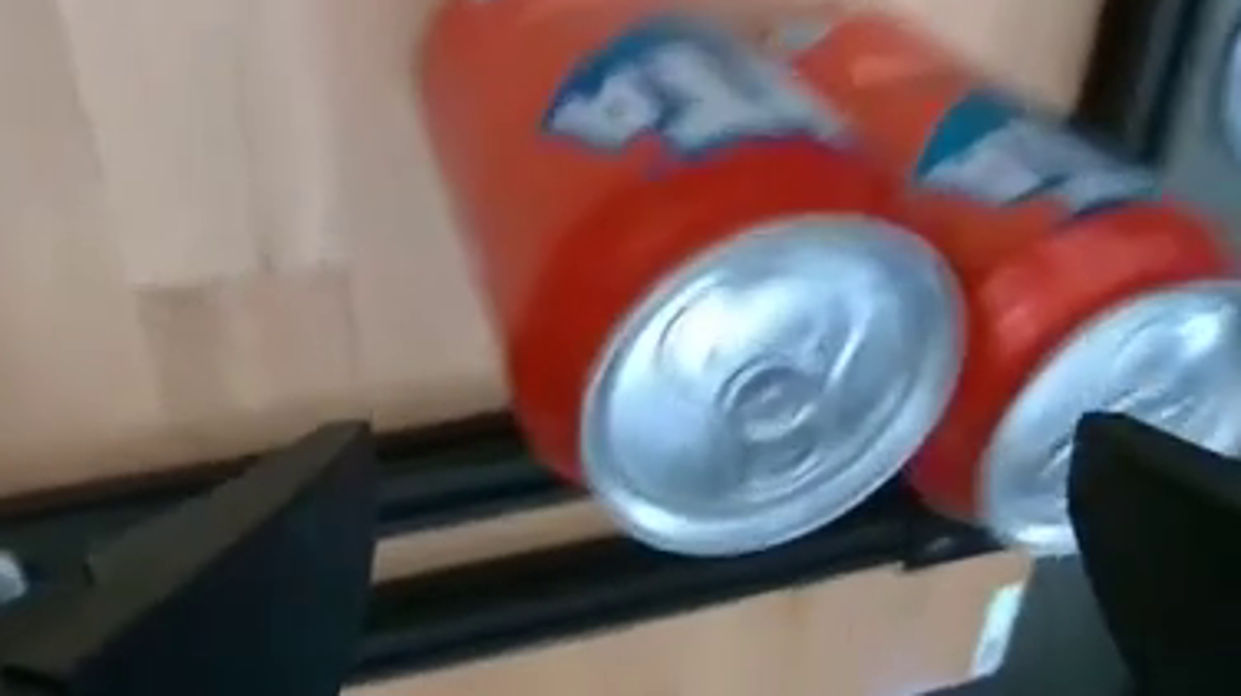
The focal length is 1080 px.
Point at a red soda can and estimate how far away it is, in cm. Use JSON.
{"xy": [724, 301], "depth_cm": 15.2}
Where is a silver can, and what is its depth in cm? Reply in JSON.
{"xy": [783, 354], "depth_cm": 16.1}
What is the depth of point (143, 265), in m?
0.26
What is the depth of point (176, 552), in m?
0.08
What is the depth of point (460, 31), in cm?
21.9
